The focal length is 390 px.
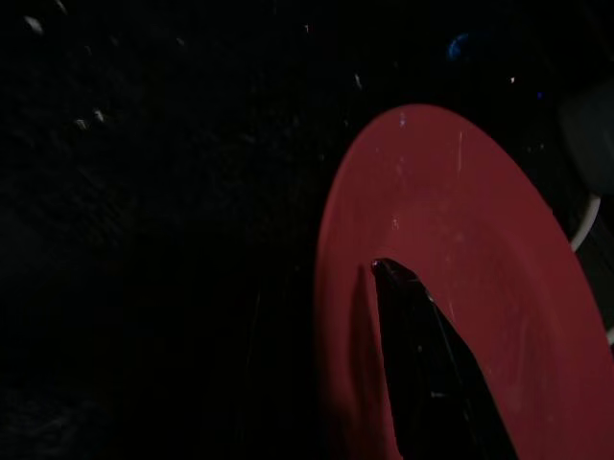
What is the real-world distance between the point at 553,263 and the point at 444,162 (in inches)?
4.22

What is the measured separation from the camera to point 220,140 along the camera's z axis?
12.7 centimetres

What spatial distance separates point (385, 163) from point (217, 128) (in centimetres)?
6.2

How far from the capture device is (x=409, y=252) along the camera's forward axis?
0.151 metres

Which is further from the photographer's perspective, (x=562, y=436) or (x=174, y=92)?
(x=562, y=436)

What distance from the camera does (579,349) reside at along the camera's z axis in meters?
0.213

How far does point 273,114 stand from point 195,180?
0.046 m

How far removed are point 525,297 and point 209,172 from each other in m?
0.168

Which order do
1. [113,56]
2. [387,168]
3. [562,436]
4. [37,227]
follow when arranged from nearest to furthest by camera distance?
1. [37,227]
2. [113,56]
3. [387,168]
4. [562,436]

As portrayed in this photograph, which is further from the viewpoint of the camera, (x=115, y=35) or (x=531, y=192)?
(x=531, y=192)

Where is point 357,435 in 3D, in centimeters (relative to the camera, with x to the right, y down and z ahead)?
(1.3, 5.2, 9.4)

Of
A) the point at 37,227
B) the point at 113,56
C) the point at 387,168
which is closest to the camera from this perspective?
the point at 37,227

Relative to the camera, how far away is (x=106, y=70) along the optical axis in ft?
0.356

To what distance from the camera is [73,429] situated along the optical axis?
7.9cm

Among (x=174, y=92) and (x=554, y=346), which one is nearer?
(x=174, y=92)

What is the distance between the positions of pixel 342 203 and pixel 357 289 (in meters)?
0.026

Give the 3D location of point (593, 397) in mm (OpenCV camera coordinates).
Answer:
(154, 93, 203)

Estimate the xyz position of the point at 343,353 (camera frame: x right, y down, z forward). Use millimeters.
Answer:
(10, 33, 98)

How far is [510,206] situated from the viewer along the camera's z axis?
0.204 meters

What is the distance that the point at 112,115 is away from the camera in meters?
0.106

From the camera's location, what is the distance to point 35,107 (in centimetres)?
9.4

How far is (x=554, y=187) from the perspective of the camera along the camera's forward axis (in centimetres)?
32.7
